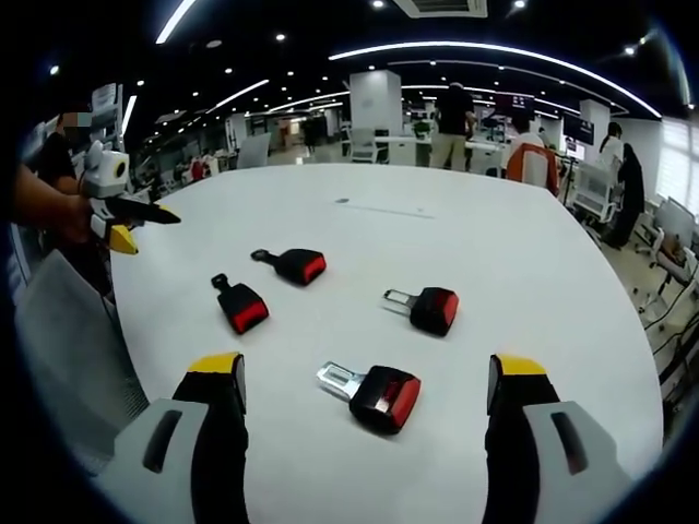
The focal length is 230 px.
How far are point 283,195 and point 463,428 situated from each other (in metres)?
0.824

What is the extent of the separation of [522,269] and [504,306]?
0.120m

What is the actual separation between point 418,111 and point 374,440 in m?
6.831

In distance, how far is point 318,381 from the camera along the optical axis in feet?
0.659

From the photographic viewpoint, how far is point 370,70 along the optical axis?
4345 millimetres

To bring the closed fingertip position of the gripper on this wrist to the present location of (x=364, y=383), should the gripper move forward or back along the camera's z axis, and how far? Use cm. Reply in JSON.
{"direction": "forward", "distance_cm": 4.7}

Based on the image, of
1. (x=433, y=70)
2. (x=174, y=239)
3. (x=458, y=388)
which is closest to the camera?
(x=458, y=388)

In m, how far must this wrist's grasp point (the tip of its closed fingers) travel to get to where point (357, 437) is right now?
0.092

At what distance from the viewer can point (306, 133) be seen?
582.7cm

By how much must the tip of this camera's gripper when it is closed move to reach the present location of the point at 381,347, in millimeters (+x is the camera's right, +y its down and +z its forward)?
(22, 35, 108)

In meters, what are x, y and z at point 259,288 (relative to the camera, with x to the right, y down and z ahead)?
(-0.151, 0.048, 0.333)

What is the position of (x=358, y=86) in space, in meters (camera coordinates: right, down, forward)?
(0.038, -4.285, 4.662)

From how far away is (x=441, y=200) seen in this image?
2.125 ft

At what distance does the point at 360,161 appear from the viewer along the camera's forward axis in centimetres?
335.2

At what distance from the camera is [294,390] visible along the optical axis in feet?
0.630

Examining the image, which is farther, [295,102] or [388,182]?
[295,102]

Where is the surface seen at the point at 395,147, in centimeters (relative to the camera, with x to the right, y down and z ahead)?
(59.2, -168.0, 323.9)

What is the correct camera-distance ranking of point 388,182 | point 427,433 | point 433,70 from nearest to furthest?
point 427,433
point 388,182
point 433,70

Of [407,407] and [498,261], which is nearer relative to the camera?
[407,407]

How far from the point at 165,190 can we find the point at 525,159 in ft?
22.250

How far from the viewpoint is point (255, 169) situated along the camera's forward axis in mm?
1568

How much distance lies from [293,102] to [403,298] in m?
7.533

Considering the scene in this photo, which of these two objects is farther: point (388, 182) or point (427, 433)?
point (388, 182)

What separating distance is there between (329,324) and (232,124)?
7680mm

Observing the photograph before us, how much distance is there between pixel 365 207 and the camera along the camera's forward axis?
611mm

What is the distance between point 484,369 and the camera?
0.628 feet

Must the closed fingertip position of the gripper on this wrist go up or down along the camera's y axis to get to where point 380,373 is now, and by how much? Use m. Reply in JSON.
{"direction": "down", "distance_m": 0.035}
